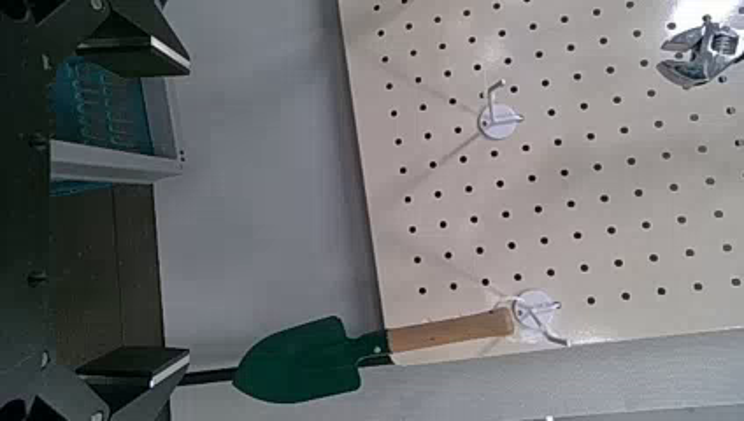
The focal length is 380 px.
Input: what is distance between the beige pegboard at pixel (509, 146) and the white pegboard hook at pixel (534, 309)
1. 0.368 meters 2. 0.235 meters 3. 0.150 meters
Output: 3. 0.150 meters
